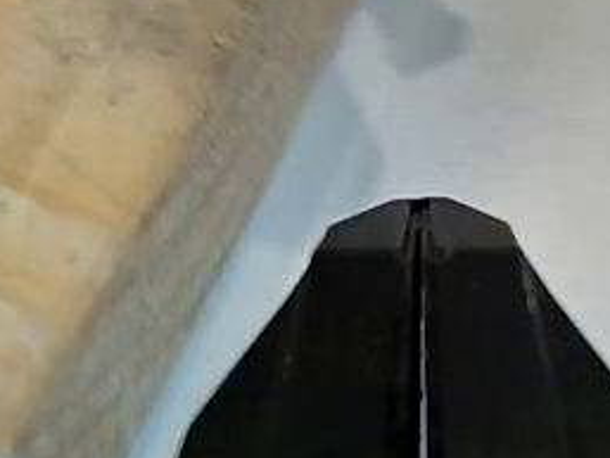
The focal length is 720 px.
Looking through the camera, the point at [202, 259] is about 13.3 cm away.
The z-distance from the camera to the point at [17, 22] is 13.5 cm.
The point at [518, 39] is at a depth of 14.7 cm.
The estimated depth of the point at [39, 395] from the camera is 10.8 cm.
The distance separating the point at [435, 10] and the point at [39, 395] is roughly 10.7 cm.
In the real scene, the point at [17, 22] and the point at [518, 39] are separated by 9.7 cm, point to point.
